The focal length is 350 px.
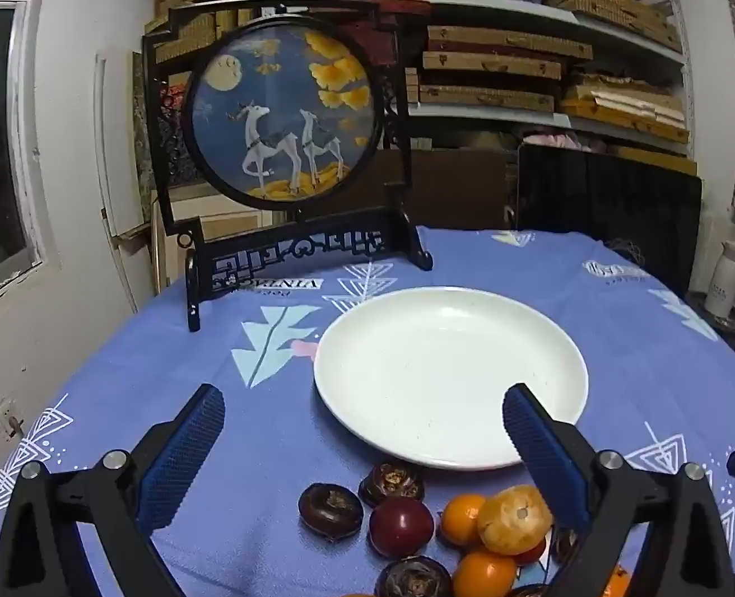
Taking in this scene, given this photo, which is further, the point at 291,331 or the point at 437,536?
the point at 291,331

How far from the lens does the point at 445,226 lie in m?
1.254

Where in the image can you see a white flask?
(726, 283)

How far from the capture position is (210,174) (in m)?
0.423

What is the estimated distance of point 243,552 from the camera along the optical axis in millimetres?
171

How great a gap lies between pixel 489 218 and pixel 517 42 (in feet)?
2.454

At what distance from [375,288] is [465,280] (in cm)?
14.3

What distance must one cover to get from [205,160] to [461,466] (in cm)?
46.6

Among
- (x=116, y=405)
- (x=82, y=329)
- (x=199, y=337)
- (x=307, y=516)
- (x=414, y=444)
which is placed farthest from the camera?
(x=82, y=329)

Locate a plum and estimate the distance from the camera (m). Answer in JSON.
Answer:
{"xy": [401, 526], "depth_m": 0.164}

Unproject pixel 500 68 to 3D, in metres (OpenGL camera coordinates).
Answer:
(0.483, 0.824, -0.967)

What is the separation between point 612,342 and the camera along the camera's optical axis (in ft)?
1.126

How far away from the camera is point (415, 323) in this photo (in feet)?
1.295

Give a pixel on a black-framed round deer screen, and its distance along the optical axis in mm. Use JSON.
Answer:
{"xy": [284, 115], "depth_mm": 436}

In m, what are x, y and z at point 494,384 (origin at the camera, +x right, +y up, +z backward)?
(0.120, -0.081, -0.303)

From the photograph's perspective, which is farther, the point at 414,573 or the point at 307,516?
the point at 307,516

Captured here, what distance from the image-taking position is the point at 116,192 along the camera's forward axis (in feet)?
3.622

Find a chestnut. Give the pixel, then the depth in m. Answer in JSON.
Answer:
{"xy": [331, 504], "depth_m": 0.185}

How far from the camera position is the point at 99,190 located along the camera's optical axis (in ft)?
3.337

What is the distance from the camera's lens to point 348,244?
0.571 m

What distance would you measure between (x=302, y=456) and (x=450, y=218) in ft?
3.731

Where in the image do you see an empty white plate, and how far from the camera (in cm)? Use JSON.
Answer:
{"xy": [452, 372], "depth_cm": 32.4}
